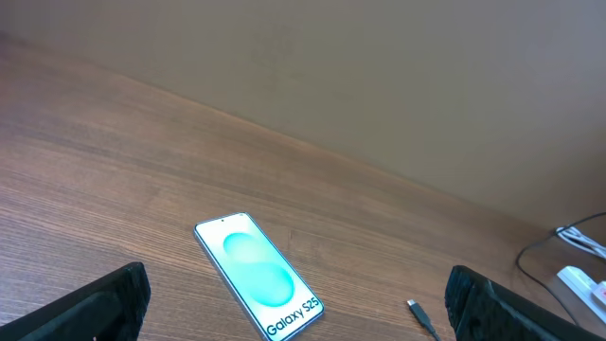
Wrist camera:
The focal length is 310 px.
How far back from the lens is the phone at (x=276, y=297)?
28.7cm

Tool frame: the phone's up/down offset from the tool axis?
Down 16.1cm

Work out how far left or right the phone is from the claw.
Left 2.4cm

